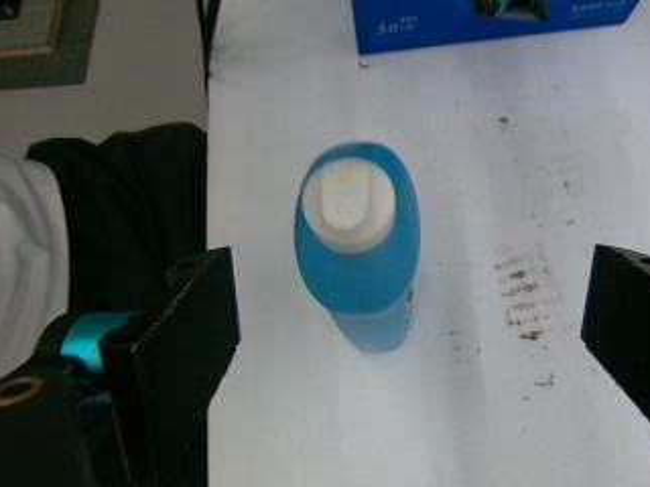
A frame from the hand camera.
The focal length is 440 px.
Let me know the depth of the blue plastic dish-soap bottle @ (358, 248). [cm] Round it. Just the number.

15

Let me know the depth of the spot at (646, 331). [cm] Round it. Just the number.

8

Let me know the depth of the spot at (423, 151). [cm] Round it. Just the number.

36

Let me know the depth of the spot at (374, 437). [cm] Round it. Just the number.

30

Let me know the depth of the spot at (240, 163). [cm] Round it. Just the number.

39

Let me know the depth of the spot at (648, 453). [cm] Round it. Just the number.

27

